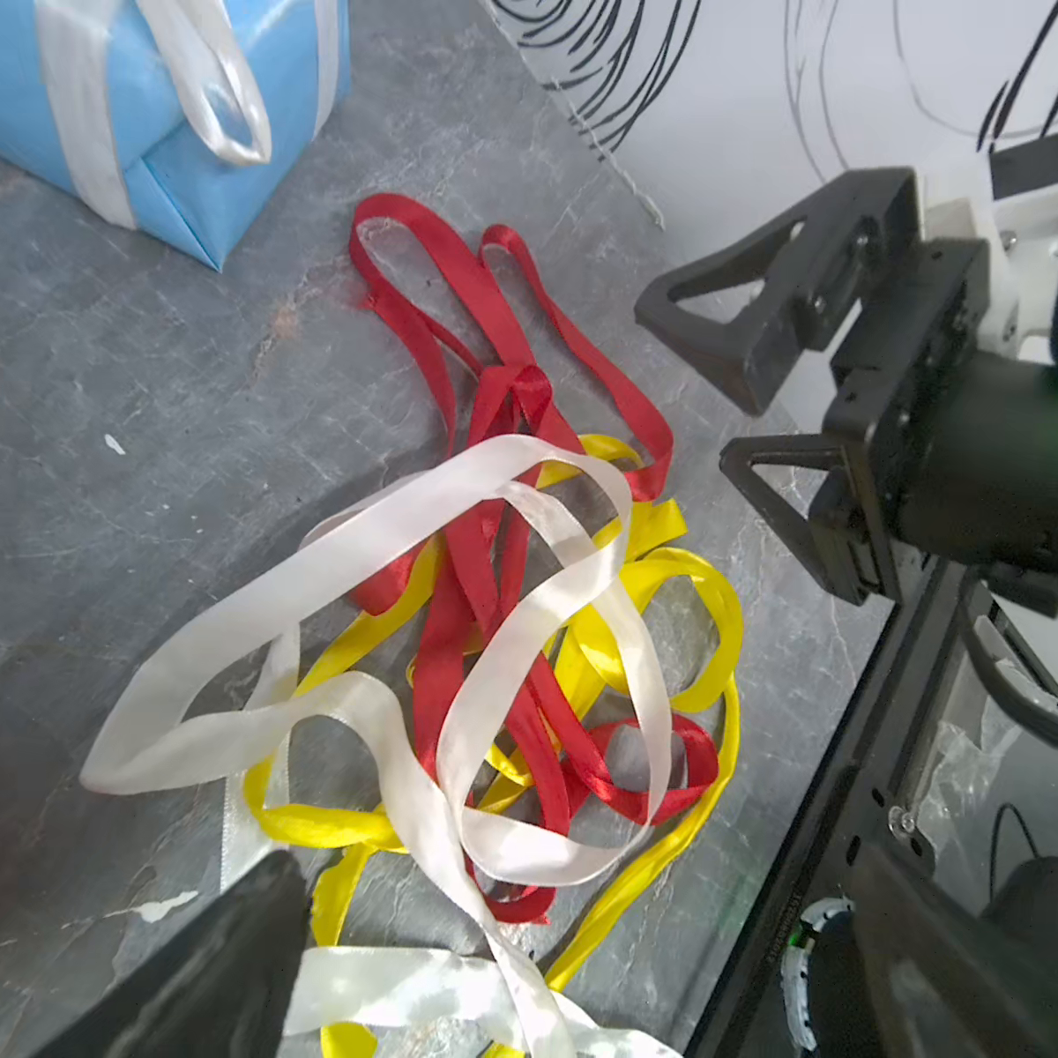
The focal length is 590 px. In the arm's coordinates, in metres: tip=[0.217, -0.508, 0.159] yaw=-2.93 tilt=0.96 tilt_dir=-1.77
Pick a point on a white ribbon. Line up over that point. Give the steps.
White ribbon: pixel (155, 751)
Spot straight below the gripper: (390, 829)
Error right in the image ≈ -0.070 m
Error up in the image ≈ 0.022 m
Image right, in the arm's axes = (cos(yaw), sin(yaw)) = (cos(-2.93), sin(-2.93)) = (-0.978, -0.210)
Image up, in the arm's axes = (-sin(yaw), cos(yaw)) = (0.210, -0.978)
Move = error right × image right + error up × image up = -0.070 × (-0.978, -0.210) + 0.022 × (0.210, -0.978) = (0.073, -0.007) m
Goal = tip + move = (0.217, -0.508) + (0.073, -0.007) = (0.290, -0.515) m
Distance to move = √(0.073² + (-0.007)²) = 0.073 m
Lined up already (within 0.02 m)? 0.073 ≥ 0.02, so no
